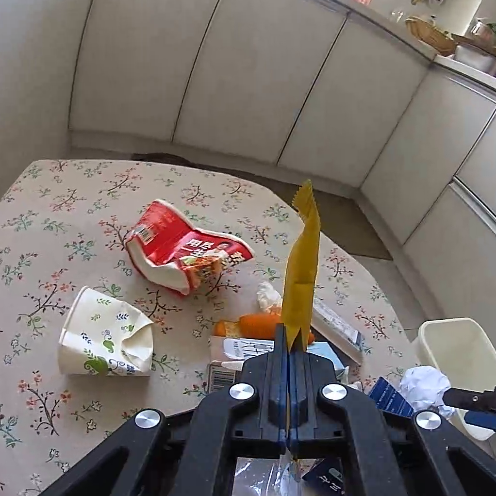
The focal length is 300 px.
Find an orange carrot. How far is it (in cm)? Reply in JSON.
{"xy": [258, 323], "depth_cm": 29.4}
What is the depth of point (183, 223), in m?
0.312
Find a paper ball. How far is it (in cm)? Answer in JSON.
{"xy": [424, 387], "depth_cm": 28.3}
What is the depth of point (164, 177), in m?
0.436
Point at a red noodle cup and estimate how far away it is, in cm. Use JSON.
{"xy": [183, 253], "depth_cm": 29.3}
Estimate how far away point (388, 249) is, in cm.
115.1
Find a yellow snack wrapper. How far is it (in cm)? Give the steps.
Pixel: (302, 262)
Endpoints: (286, 264), (318, 267)
Span in the image = √((318 − 286)² + (267 − 264)²) = 32 px
Real span ≈ 1.2 cm
Depth = focal length × real span / span in the image = 300 × 1.2 / 32 = 11.2 cm
